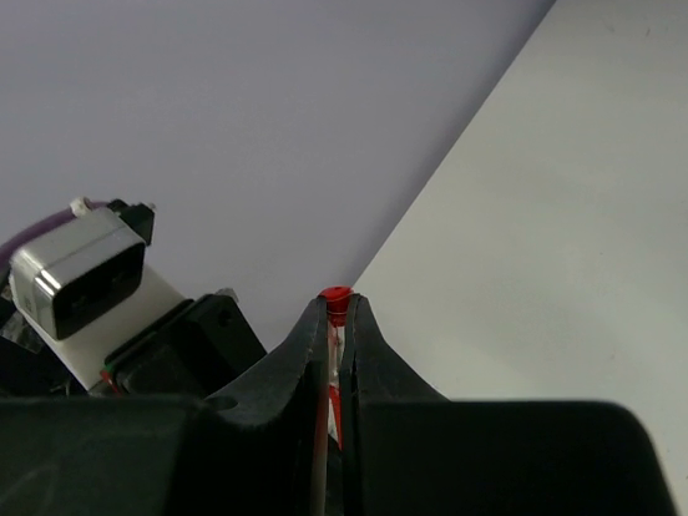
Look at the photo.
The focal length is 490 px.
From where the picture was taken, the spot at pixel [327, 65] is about sixty centimetres away.
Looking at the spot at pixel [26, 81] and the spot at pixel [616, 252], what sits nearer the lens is the spot at pixel [616, 252].
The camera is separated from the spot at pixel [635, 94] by forty-five centimetres.
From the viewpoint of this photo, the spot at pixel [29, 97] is fifty-three centimetres away.
